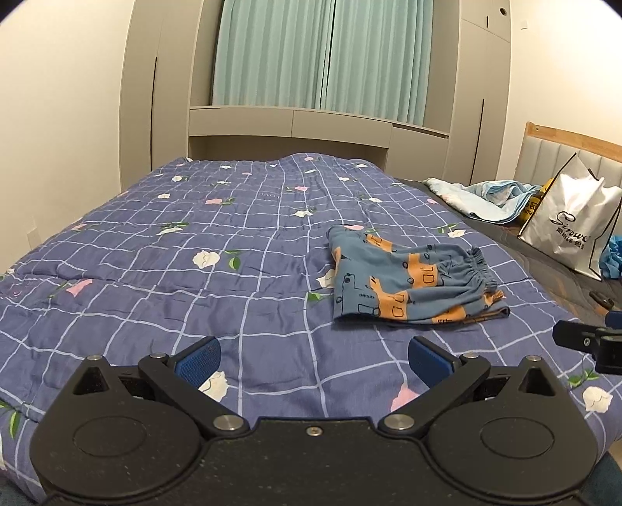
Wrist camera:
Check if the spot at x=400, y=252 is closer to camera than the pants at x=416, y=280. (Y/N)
N.
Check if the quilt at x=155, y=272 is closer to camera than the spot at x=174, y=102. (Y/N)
Y.
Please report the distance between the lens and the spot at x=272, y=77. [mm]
Looks like 1924mm.
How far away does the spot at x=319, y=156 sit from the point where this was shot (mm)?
Looks like 1304mm.
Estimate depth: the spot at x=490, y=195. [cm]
It's 111.2cm away.
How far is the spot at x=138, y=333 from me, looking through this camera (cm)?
Roughly 24.8cm from the viewpoint.
